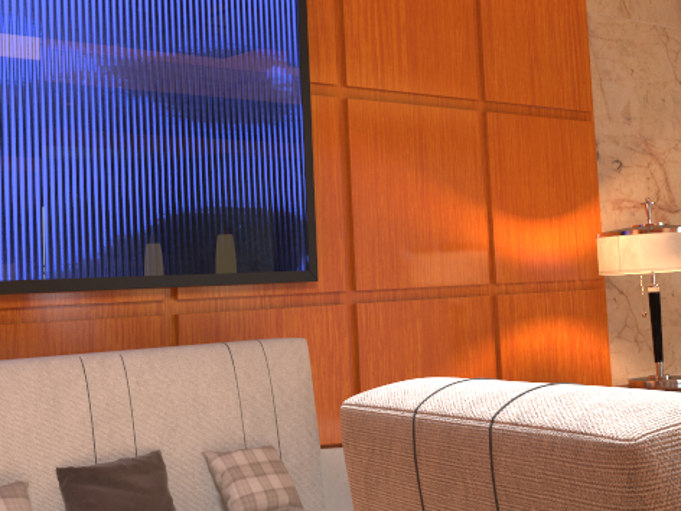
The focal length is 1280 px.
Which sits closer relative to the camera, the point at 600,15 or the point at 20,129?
the point at 20,129

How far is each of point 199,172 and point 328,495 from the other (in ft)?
3.86

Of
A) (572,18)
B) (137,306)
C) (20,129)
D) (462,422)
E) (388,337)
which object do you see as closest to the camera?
(462,422)

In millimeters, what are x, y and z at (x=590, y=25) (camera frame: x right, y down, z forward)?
(1223, -1127, 6130)

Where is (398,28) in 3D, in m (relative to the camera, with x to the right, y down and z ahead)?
(0.24, -0.93, 5.21)

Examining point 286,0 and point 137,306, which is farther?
point 286,0

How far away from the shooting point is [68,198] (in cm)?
416

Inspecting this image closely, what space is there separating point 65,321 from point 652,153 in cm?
337

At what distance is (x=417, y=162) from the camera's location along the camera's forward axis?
5239 millimetres

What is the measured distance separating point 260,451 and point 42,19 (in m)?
1.53

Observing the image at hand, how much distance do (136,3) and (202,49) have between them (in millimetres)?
292

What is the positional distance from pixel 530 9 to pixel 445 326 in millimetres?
1565

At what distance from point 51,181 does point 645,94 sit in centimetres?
339

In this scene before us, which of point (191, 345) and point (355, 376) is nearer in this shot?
point (191, 345)

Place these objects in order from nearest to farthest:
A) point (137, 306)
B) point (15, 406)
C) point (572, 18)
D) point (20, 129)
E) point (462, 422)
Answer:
1. point (462, 422)
2. point (15, 406)
3. point (20, 129)
4. point (137, 306)
5. point (572, 18)

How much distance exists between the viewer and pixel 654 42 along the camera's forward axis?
6.48 meters

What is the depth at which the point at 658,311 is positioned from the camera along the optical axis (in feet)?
17.2

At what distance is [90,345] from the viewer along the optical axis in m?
4.25

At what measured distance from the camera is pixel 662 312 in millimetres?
6360

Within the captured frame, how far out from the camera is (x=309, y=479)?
436 centimetres

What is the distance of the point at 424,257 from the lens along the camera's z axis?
17.2 feet

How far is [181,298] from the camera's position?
4.47 metres

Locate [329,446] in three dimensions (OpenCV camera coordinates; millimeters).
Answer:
(-31, 641, 4423)
